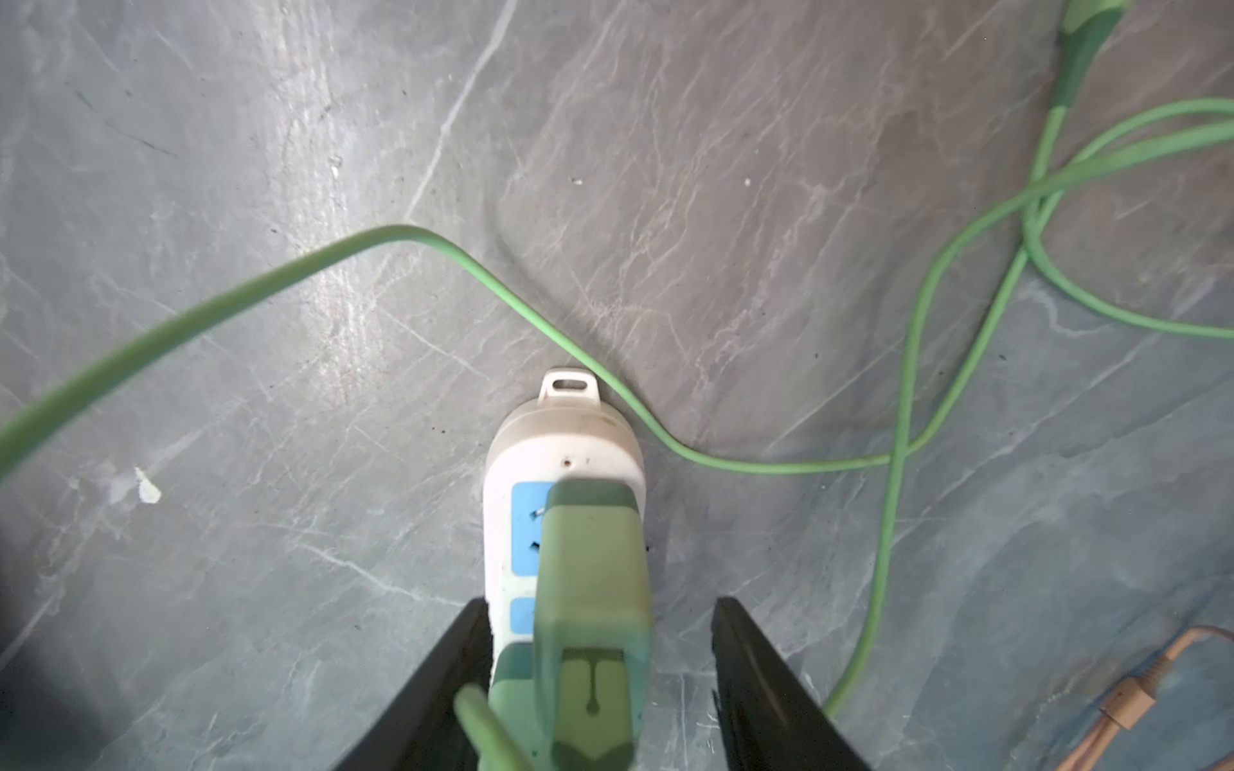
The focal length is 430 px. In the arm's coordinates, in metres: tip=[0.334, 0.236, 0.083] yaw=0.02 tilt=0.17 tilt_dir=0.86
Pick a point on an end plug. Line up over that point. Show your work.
End plug: at (594, 567)
Where the gripper would land: (606, 620)
Gap right in the picture: about -0.002 m
Gap up in the picture: about 0.004 m
Picture right, in the arm's axes = (cos(yaw), sin(yaw)) = (cos(0.02), sin(0.02)) = (1.000, 0.020)
Picture up, in the arm's axes = (-sin(yaw), cos(yaw)) = (-0.020, 1.000)
Move = gap right * picture right + gap up * picture up = -0.002 * (1.000, 0.020) + 0.004 * (-0.020, 1.000) = (-0.002, 0.004) m
Target = tip + move = (0.334, 0.236) + (-0.002, 0.004) = (0.332, 0.240) m
Distance to move = sqrt((-0.002)^2 + 0.004^2) = 0.004 m
Lined up already (within 0.02 m)? 0.004 < 0.02, so yes
